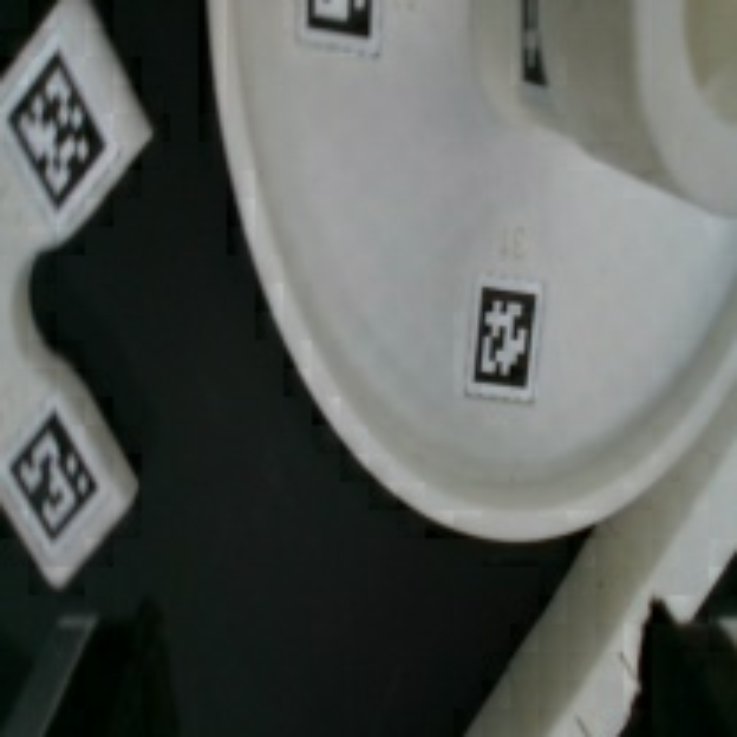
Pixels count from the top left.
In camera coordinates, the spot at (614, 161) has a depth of 12.0 centimetres.
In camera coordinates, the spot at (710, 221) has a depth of 20.1 centimetres.
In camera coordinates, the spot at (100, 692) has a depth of 7.4 centimetres.
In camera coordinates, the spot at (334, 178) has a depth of 18.4 centimetres.
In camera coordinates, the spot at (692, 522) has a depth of 19.4 centimetres.
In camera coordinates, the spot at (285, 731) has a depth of 22.2 centimetres.
